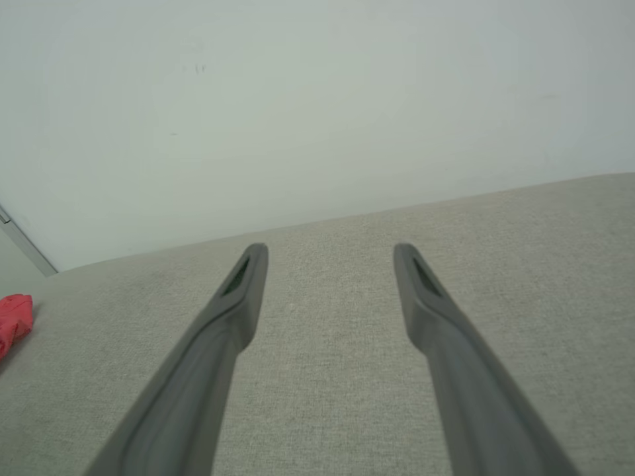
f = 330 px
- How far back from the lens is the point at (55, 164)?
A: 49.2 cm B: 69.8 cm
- B
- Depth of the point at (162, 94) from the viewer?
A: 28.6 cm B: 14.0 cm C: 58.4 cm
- C
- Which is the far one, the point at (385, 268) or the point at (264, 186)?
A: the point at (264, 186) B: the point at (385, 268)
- A
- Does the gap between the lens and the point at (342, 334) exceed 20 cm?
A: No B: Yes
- B
